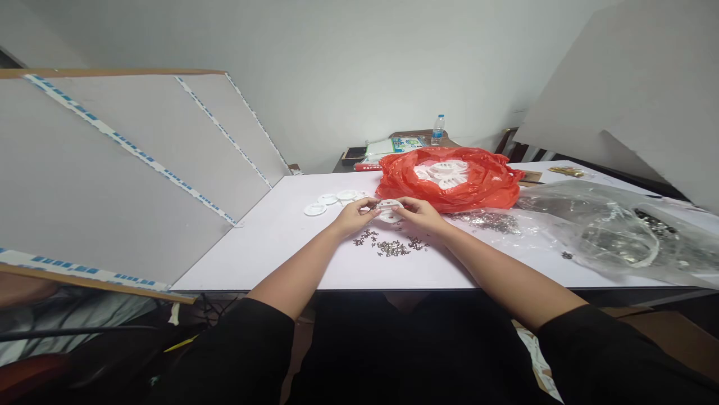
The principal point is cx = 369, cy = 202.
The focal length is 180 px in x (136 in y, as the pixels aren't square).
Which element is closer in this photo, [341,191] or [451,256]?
[451,256]

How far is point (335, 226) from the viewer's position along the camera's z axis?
363 mm

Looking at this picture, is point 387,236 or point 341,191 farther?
point 341,191

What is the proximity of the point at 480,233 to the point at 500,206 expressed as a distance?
0.110 m

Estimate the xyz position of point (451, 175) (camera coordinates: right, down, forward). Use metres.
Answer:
(0.244, -0.106, 0.526)

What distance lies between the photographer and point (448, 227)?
0.333 metres

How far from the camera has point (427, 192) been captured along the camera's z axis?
0.396m

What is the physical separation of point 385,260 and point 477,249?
0.173m

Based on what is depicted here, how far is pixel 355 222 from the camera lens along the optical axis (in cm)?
37.0

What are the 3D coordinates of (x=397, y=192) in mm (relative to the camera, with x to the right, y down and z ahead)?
(82, -37, 513)

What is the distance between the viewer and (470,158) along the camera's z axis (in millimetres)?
636

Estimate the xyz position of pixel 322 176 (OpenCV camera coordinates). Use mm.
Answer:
(-200, -142, 745)

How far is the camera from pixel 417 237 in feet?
1.383

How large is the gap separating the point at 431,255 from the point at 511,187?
1.053 feet

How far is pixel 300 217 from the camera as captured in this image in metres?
0.530

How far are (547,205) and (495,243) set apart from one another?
0.194 meters

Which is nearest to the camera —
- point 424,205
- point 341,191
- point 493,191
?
point 424,205

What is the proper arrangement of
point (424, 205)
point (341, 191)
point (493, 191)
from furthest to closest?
1. point (341, 191)
2. point (493, 191)
3. point (424, 205)

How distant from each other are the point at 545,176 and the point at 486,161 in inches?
10.76

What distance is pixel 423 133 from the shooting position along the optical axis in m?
1.345

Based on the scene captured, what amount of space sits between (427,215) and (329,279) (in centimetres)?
25.1

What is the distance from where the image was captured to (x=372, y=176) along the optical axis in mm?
701
